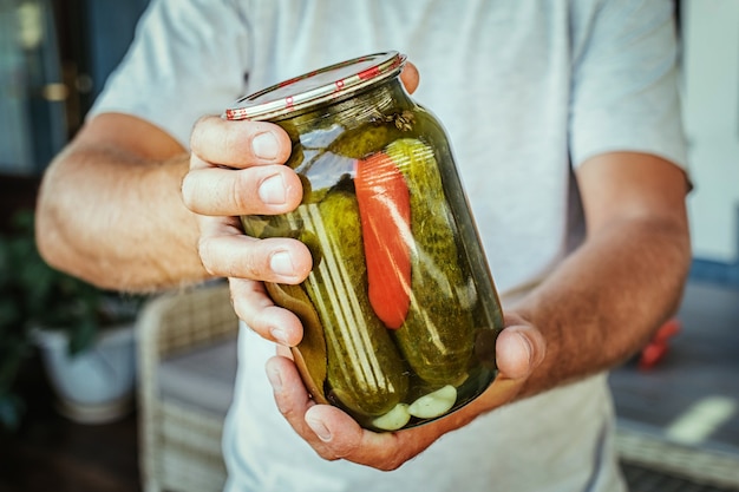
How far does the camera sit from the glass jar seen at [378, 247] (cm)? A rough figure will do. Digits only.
58
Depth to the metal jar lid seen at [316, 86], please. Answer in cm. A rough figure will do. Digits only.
56
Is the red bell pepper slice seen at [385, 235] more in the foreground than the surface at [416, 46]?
Yes
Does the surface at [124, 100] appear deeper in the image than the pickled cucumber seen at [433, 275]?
Yes
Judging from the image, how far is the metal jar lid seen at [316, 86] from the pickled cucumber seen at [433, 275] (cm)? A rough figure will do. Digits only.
10
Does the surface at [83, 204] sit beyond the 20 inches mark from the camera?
Yes
